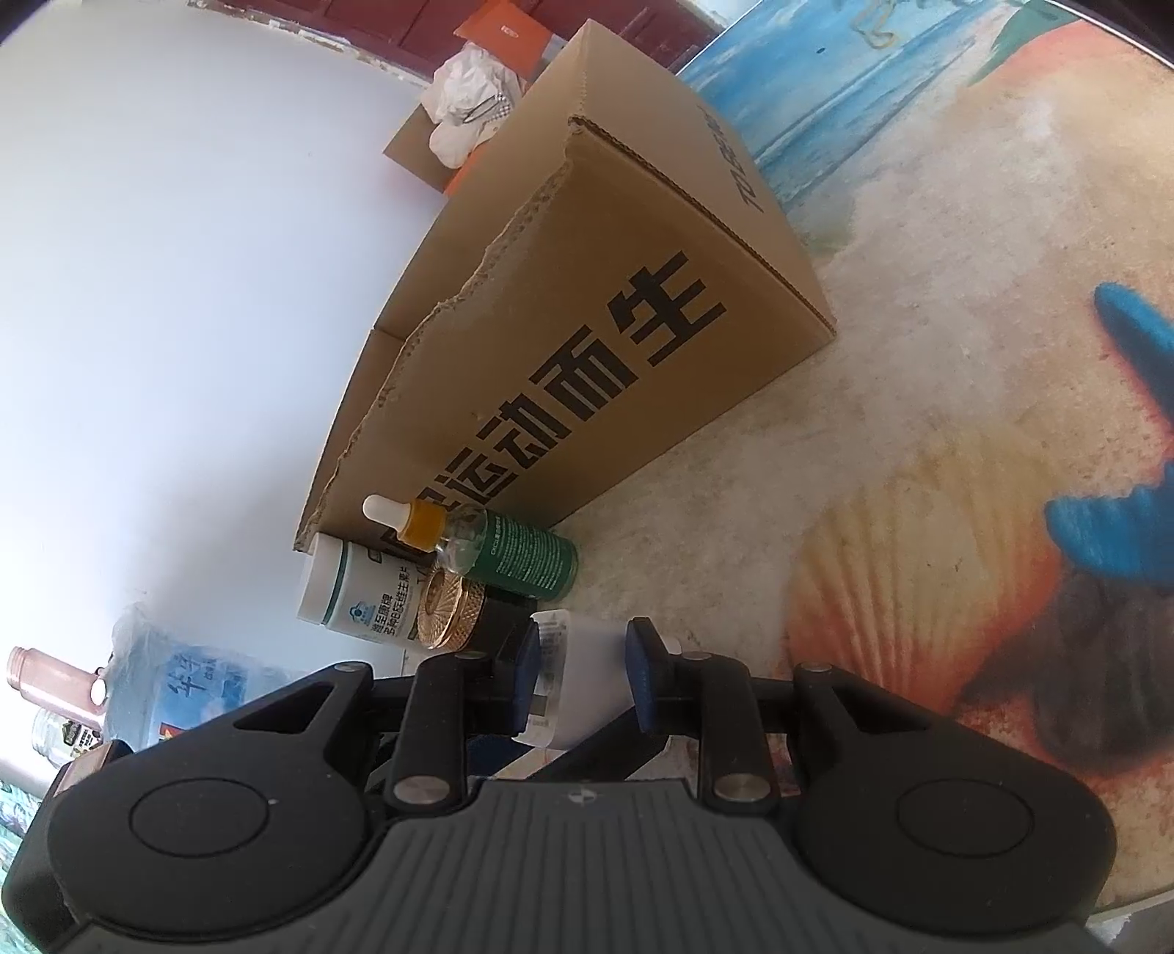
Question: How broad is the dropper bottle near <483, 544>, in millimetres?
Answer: Approximately 29 millimetres.

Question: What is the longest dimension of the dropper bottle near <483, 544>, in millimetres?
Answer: I'd say 96 millimetres.

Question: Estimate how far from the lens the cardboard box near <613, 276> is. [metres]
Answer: Estimated at 0.148 metres.

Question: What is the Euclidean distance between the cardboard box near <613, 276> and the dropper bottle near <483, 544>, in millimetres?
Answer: Estimated: 121 millimetres.

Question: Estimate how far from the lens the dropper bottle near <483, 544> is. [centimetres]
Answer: Somewhere near 22.2 centimetres.

